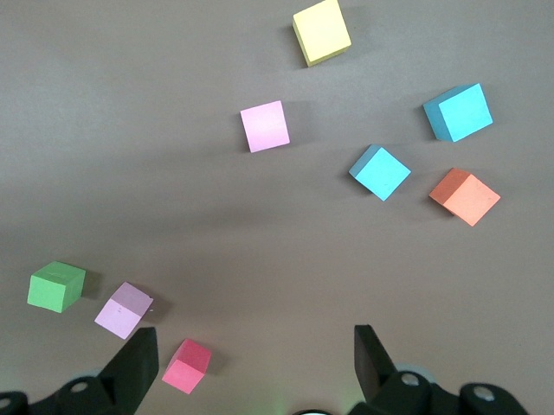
Q1. Would a hand coming straight in from the right edge of the frame pass the pink cube located at 264,121's horizontal position before reaching the green block located at 56,284's?
A1. yes

Q2. Starting from the centre of the picture, which direction leads away from the green block located at 56,284, left or right?
A2. right

